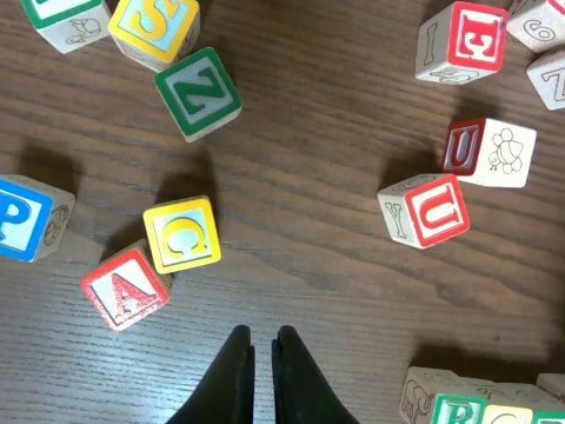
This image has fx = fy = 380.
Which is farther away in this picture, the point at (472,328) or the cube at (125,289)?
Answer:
the point at (472,328)
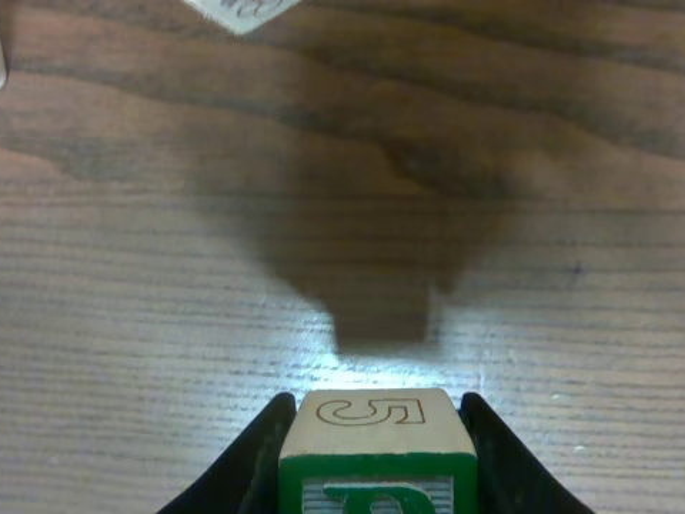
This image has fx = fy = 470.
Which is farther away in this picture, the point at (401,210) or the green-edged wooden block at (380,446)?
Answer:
the point at (401,210)
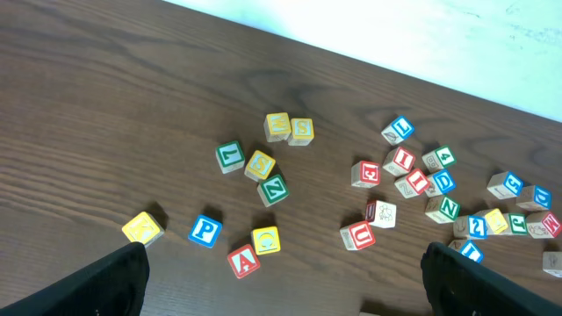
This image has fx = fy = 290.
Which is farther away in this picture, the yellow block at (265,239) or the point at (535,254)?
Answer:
the point at (535,254)
